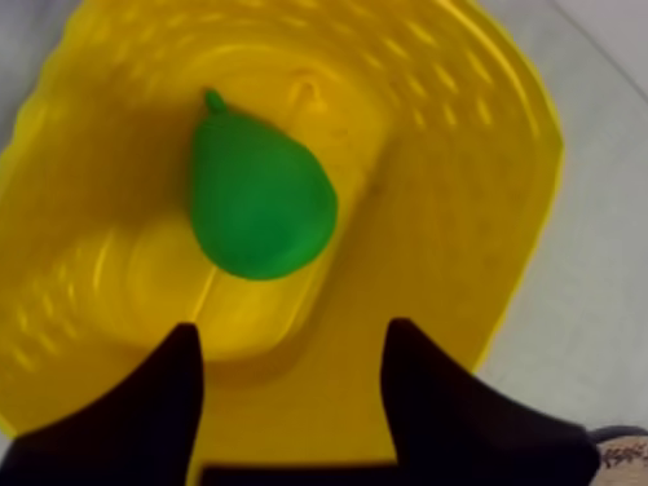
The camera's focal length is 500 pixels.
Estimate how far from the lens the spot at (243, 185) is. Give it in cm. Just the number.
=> 18.9
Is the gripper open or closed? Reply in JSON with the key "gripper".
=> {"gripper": "open"}
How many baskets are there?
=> There is one basket.
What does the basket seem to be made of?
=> Yellow plastic
